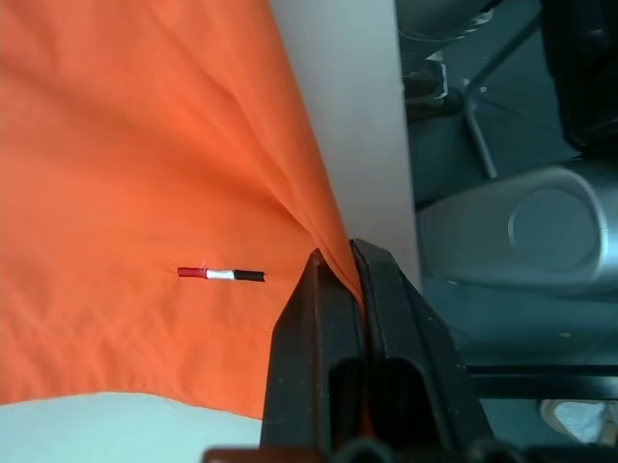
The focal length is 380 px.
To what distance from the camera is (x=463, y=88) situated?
78.8 cm

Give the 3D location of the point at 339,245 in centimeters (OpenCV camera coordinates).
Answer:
(0.6, 0.3, 7.7)

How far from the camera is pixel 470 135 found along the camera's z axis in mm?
795

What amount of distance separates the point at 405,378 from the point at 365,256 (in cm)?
2.5

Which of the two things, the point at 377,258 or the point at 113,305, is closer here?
the point at 377,258

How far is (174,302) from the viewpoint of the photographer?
128mm

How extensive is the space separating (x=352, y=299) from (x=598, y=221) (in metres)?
0.23

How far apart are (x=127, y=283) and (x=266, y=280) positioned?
52mm

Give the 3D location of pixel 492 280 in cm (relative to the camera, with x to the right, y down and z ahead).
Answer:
(14.6, 3.9, 30.5)

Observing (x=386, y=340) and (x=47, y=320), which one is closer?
(x=386, y=340)

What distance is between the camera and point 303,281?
74 mm

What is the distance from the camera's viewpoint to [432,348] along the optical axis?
0.06m

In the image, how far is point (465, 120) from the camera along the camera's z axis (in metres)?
0.80

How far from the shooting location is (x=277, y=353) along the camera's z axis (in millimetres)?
63

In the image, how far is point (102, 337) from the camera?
0.451 ft

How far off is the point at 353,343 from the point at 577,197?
239mm

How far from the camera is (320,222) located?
7.9 centimetres

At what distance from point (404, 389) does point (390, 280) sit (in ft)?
0.06

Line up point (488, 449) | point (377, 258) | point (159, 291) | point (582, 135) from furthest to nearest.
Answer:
point (582, 135) > point (159, 291) > point (377, 258) > point (488, 449)

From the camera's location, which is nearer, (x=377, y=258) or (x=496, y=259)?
(x=377, y=258)

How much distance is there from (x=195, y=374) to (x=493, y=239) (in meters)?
0.25

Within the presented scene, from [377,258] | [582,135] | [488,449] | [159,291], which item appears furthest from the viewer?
[582,135]

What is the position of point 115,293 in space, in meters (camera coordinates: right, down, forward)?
(-0.070, 0.022, 0.135)
